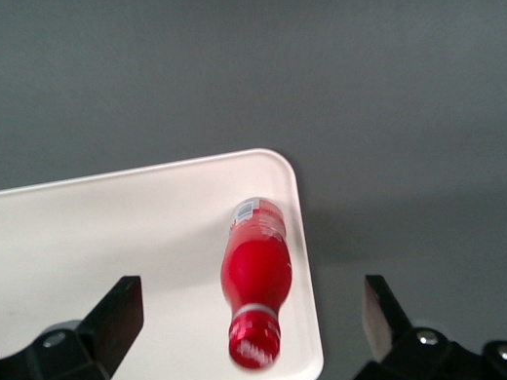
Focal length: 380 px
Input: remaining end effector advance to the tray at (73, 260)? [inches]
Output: Close to 8.1in.
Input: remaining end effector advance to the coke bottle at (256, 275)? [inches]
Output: Close to 3.2in.
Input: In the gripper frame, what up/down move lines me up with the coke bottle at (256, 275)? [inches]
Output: Shift 1.4in down.
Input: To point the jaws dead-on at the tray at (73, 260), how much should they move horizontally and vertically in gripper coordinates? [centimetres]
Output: Move 18.9cm left and 8.1cm down.
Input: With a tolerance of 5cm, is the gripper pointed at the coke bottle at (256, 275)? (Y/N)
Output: Y
